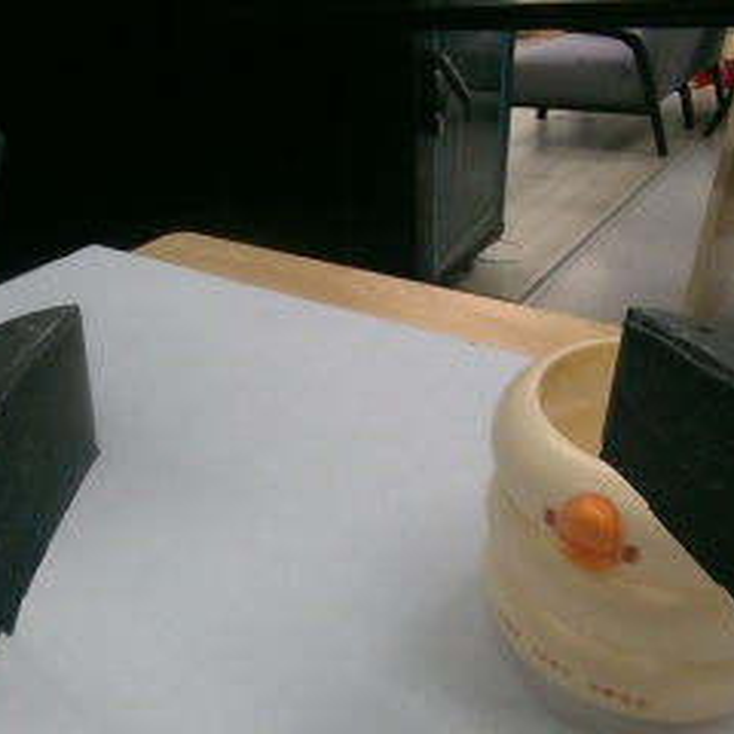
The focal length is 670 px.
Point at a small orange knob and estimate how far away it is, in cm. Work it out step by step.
Position in the image: (588, 524)
Opposite edges: (588, 493), (588, 567)
Size in the image = 567 - 493 = 74 px
Physical size: about 2.0 cm
Distance from the camera = focal length * physical size / size in the image = 670 * 2.0 / 74 = 18.1 cm
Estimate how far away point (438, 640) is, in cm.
25.3
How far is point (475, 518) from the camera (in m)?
0.30
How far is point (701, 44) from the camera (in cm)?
316.0
